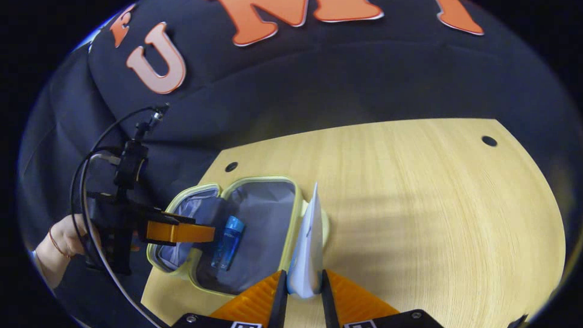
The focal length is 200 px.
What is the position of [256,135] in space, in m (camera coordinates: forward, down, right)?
(0.693, -0.121, -0.128)

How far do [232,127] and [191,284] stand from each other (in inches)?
22.67

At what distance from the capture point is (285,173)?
0.542 metres

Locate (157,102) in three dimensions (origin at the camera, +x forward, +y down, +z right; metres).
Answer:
(0.573, -0.286, -0.504)

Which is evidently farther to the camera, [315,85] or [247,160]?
[247,160]

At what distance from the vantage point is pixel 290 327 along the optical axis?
0.207 m

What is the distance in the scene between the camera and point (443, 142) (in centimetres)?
40.3

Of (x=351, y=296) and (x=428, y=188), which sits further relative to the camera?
(x=428, y=188)

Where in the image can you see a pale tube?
[307,247]

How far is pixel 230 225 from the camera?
0.390 metres

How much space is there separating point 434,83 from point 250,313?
630 millimetres

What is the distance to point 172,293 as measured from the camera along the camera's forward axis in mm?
314

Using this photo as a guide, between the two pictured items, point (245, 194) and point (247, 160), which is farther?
point (247, 160)

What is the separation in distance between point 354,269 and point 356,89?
48.9cm

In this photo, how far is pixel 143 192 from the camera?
2.611 ft

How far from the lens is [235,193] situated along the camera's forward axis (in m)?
0.473

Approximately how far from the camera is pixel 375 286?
0.226 m
